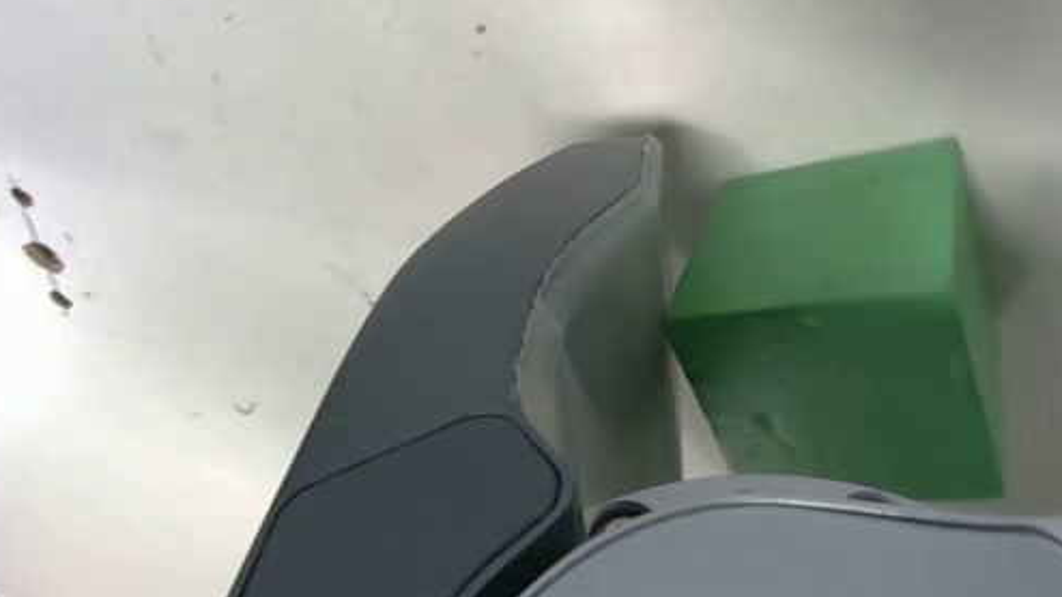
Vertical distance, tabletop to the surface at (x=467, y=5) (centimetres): 0.0
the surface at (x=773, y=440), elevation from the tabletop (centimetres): 3.9
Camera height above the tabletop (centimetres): 12.5
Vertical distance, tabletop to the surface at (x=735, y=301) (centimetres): 3.4
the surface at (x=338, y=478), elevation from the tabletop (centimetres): 8.8
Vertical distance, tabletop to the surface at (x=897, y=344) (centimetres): 3.7
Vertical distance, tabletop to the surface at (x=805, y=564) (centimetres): 9.0
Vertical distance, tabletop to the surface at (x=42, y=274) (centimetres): 0.0
